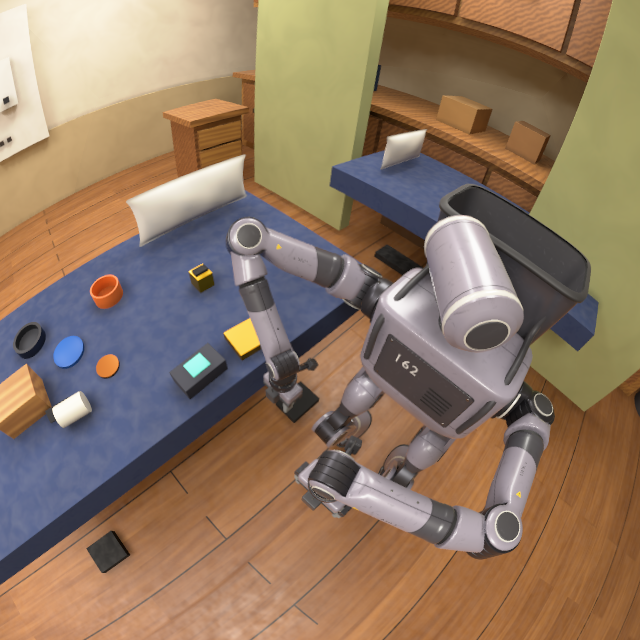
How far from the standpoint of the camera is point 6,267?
204.3 cm

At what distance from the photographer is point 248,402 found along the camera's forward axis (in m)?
1.623

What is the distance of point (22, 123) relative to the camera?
1.820m

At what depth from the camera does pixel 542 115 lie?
2.172 m

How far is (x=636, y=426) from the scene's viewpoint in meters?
1.642

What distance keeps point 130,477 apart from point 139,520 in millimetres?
742

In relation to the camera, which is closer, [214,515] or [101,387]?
[101,387]

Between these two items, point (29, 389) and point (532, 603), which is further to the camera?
point (532, 603)

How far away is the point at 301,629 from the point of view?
94.4cm

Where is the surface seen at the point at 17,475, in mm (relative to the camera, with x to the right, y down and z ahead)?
(-856, 440, 567)

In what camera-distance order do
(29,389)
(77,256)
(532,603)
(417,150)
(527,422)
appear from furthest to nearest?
1. (77,256)
2. (417,150)
3. (532,603)
4. (29,389)
5. (527,422)

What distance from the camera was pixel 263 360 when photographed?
0.917 metres

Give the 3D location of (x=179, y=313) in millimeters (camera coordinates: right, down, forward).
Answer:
(-453, -21, 991)

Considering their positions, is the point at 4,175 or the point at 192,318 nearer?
the point at 192,318

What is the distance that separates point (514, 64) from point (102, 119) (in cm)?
427.1

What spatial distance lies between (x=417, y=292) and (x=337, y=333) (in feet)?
4.272

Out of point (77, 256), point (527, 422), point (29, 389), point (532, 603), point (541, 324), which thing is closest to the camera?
point (527, 422)

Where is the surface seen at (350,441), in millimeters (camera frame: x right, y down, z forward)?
(53, 212, 544)

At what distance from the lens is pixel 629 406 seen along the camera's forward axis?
5.769 ft

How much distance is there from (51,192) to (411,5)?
3.914 m

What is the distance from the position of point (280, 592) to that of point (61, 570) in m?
1.088

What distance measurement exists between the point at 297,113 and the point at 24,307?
2.165 metres

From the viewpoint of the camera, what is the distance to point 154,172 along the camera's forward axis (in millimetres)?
3134
